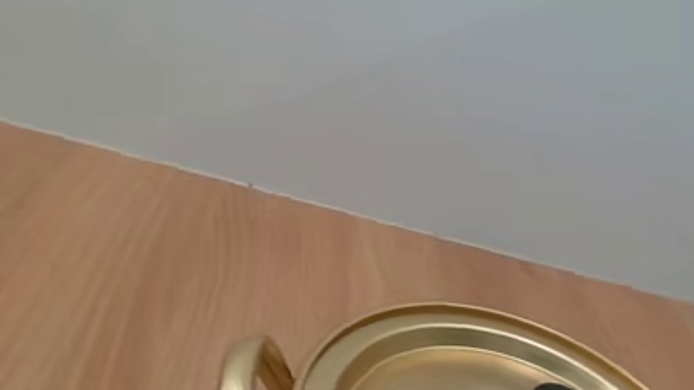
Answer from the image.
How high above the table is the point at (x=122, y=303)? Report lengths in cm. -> Its height is 0.0 centimeters.
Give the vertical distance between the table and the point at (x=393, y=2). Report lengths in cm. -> It's 15.2 centimeters up.
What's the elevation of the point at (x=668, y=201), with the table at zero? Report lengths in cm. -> Its height is 8.0 centimeters.
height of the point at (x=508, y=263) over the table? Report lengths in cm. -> Its height is 0.0 centimeters.
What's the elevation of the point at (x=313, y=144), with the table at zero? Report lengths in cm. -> Its height is 4.6 centimeters.
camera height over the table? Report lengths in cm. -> It's 22.9 centimeters up.
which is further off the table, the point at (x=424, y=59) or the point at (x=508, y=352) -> It's the point at (x=424, y=59).
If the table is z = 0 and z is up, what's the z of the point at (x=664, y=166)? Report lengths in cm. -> It's 10.5 centimeters up.
